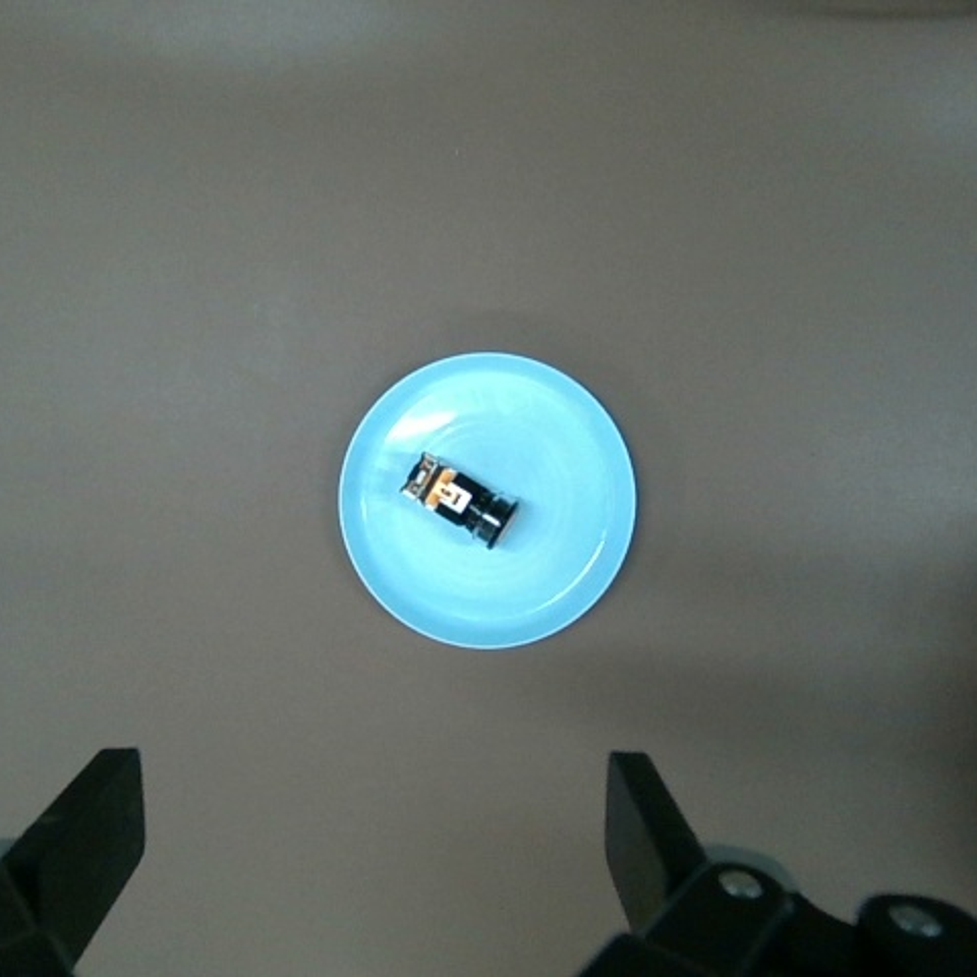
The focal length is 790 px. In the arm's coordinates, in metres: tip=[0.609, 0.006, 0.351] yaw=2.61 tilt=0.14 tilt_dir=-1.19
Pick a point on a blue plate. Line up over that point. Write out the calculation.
Blue plate: pixel (505, 418)
Going straight down, the gripper lands at: (470, 590)
Error right in the picture ~ 0.025 m
Error up in the picture ~ 0.111 m
Picture right, in the arm's axes = (cos(yaw), sin(yaw)) = (cos(2.61), sin(2.61)) = (-0.862, 0.507)
Picture up, in the arm's axes = (-sin(yaw), cos(yaw)) = (-0.507, -0.862)
Move = error right * picture right + error up * picture up = 0.025 * (-0.862, 0.507) + 0.111 * (-0.507, -0.862) = (-0.078, -0.083) m
Goal = tip + move = (0.609, 0.006) + (-0.078, -0.083) = (0.531, -0.077) m
Distance to move = sqrt((-0.078)**2 + (-0.083)**2) = 0.114 m
Lined up before moving (within 0.02 m)? 0.114 >= 0.02, so no
